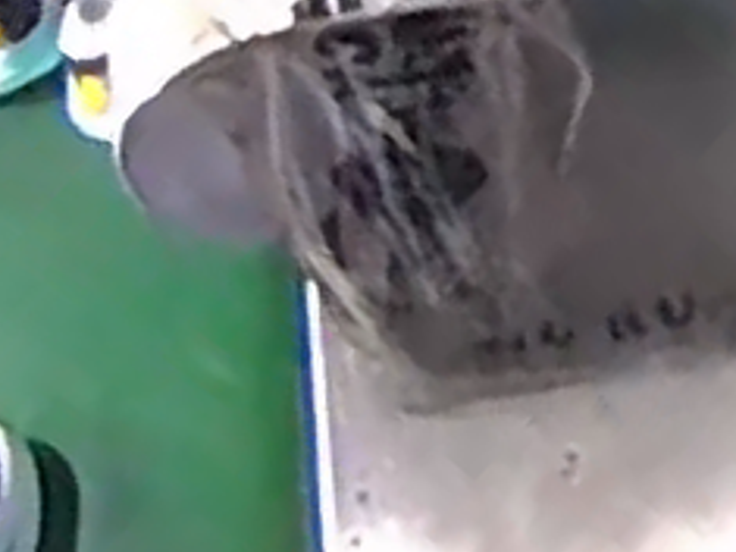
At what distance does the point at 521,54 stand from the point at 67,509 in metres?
0.702

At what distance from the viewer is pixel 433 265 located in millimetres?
418

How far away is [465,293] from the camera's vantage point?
0.430m

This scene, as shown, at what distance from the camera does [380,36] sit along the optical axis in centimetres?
32.7

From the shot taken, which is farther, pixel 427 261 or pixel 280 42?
pixel 427 261

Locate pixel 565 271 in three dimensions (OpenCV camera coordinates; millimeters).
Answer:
(47, -1, 434)

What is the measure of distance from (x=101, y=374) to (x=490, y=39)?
70.0 cm

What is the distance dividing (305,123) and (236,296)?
634 mm

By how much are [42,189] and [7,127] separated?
0.050 m

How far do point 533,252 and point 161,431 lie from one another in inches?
23.03

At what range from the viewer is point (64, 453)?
0.998 meters

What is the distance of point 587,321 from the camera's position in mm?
456

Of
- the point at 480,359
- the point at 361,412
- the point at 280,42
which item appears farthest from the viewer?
the point at 361,412

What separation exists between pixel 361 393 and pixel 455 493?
74 millimetres

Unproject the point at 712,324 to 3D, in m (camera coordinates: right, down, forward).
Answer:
(0.089, 0.013, 0.464)

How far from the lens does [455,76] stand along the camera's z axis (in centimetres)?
34.0

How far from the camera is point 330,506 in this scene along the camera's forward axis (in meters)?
0.937

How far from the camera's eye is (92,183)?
3.417ft

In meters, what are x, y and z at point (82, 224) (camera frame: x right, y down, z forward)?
(-0.158, -0.029, 1.038)

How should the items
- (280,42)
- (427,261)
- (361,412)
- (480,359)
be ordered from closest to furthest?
1. (280,42)
2. (427,261)
3. (480,359)
4. (361,412)

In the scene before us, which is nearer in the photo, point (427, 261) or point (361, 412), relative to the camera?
point (427, 261)

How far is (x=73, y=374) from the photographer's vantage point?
100.8 centimetres
